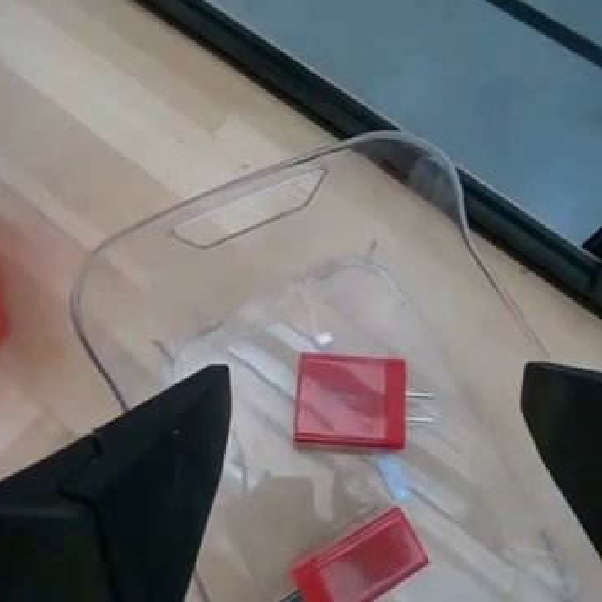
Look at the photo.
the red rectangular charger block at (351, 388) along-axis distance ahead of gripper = 14.9 cm
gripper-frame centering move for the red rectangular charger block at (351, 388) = 0.1 cm left; 8.7 cm down
